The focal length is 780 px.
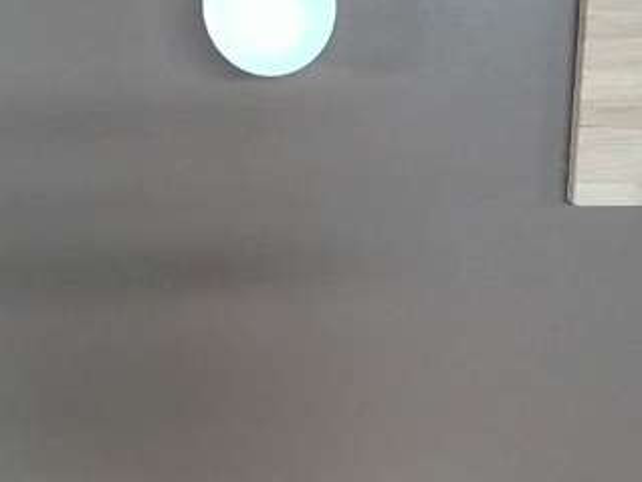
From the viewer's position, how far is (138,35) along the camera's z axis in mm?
529

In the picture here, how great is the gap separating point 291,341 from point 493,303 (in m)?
0.152

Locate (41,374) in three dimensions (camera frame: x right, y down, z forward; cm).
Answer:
(-21.3, 10.2, 59.5)

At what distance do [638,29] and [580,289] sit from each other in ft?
0.604

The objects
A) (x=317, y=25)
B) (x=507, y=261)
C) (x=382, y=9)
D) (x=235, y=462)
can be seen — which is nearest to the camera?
(x=317, y=25)

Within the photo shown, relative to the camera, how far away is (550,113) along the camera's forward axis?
1.759 feet

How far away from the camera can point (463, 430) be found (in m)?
0.599

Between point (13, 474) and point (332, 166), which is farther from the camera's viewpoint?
point (13, 474)

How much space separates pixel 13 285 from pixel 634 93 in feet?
1.506

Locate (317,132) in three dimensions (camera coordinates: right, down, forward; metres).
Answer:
(-0.002, -0.075, 0.543)

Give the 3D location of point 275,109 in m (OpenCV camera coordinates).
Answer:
(-0.031, -0.090, 0.540)

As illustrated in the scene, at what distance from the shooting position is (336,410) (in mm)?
597

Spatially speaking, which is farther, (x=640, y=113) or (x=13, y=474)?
(x=13, y=474)

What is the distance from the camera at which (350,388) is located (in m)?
0.591

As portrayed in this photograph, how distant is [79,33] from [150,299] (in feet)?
0.633

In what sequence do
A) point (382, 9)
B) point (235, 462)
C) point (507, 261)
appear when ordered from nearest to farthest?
point (382, 9)
point (507, 261)
point (235, 462)

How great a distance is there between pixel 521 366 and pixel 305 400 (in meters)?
0.165

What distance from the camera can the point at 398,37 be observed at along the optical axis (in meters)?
0.526

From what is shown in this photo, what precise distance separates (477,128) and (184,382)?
286 millimetres

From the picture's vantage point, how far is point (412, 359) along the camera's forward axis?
23.00 inches

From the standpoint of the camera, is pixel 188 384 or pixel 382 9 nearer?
pixel 382 9

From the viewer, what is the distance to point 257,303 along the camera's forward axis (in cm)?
57.6

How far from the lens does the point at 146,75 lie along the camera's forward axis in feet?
1.758
